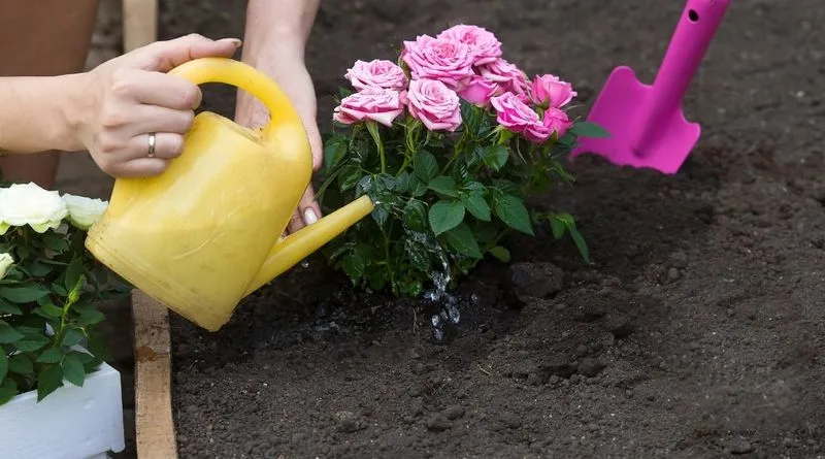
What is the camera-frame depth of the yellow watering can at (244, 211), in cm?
319.7
